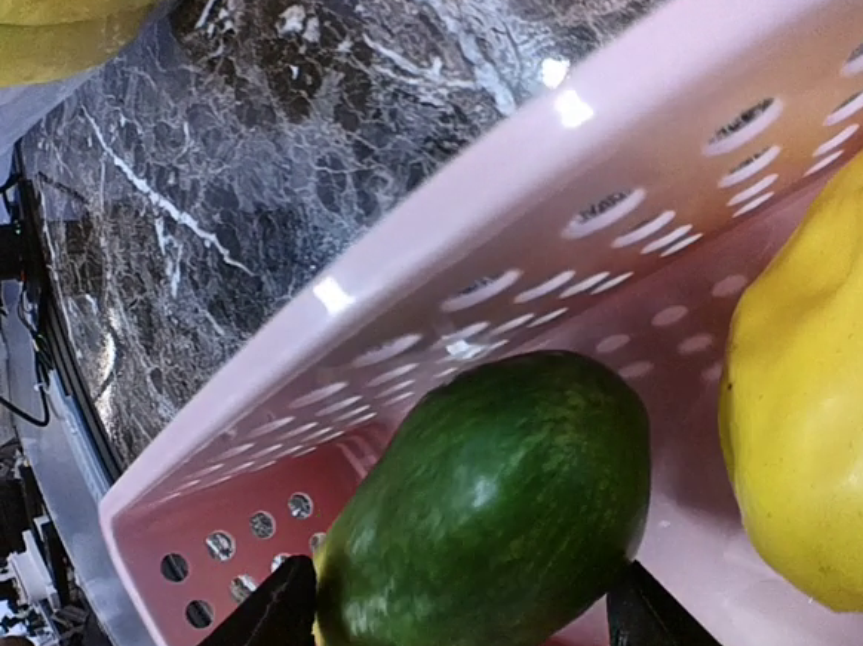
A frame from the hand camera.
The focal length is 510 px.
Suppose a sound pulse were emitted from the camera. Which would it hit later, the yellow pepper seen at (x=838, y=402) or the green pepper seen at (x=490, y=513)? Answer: the green pepper
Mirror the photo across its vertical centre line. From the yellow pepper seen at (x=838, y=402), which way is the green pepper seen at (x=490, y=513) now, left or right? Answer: right
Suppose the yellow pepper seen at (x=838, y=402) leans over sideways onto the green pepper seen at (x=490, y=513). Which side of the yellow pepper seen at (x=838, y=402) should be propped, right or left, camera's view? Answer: left
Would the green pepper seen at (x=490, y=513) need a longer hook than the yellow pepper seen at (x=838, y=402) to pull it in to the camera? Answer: yes
